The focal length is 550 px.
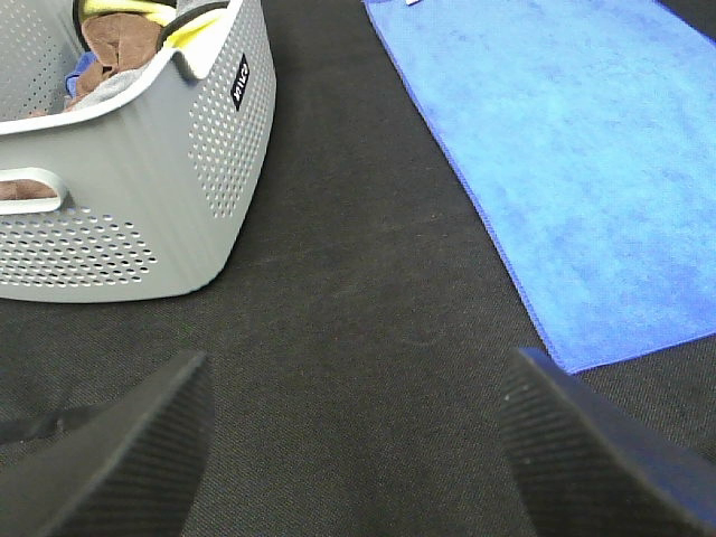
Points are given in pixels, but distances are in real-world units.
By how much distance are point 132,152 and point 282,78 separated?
0.341 metres

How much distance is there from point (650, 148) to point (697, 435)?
0.901 feet

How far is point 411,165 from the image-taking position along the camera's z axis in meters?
0.533

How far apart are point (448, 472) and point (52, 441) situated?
10.61 inches

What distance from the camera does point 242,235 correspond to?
0.493m

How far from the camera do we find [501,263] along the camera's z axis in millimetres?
447

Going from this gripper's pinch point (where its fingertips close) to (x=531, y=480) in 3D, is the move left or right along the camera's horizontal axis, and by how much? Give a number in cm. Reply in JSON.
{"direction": "right", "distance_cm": 3.3}

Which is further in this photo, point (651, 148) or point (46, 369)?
point (651, 148)

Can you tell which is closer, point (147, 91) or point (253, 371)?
point (147, 91)

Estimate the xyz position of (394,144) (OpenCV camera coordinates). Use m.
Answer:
(0.039, -0.100, 0.555)

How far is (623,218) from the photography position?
0.465m

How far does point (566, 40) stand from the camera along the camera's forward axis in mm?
644

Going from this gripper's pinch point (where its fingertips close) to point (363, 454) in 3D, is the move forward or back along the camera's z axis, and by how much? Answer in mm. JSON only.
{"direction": "forward", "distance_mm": 235}

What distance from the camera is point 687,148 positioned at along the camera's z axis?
0.511 meters

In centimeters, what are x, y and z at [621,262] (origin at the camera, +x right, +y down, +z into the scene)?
(20.8, 1.4, 43.7)

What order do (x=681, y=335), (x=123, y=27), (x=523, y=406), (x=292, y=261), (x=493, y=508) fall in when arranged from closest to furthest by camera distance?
(x=523, y=406) < (x=493, y=508) < (x=681, y=335) < (x=292, y=261) < (x=123, y=27)

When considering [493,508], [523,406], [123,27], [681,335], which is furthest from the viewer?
[123,27]

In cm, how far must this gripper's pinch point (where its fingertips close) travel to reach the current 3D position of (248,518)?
26.4

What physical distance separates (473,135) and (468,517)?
353 millimetres

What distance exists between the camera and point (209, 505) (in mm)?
345

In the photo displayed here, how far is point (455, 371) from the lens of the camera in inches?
15.27

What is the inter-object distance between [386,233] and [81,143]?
9.70 inches

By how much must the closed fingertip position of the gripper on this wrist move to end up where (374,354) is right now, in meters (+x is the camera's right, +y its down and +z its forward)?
(0.013, 0.049, 0.282)

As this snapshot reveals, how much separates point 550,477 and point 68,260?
40.0cm

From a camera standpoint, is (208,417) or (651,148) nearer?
(208,417)

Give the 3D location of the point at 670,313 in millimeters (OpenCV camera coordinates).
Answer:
(228, 50, 404)

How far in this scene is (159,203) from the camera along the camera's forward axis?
377 mm
